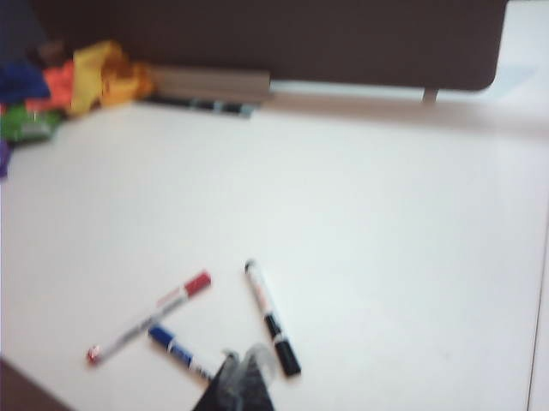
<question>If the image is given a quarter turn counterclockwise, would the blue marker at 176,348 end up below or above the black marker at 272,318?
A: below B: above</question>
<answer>A</answer>
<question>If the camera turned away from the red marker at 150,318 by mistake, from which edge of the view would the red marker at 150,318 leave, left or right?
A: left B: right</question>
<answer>A</answer>
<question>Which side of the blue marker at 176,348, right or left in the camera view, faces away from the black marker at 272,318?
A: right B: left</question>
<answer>B</answer>
